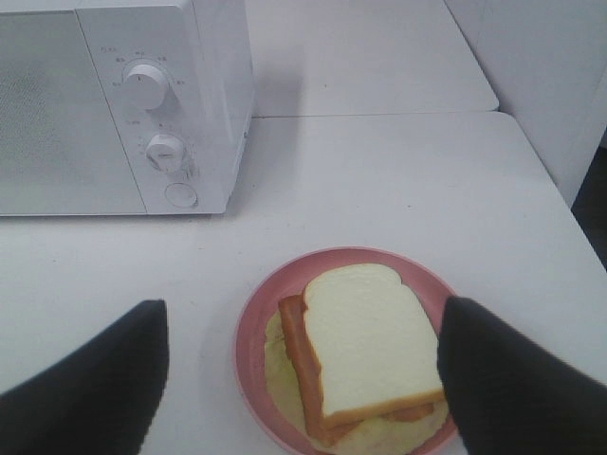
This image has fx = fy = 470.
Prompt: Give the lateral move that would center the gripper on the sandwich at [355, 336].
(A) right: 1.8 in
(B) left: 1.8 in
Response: (A)

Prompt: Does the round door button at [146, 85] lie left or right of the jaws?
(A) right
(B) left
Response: (B)

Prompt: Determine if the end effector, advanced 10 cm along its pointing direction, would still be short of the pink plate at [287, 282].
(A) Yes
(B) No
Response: (A)

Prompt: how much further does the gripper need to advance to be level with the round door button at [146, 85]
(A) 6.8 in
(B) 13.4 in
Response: (B)

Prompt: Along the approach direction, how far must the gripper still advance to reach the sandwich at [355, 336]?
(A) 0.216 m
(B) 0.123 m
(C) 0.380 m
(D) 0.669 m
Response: (A)

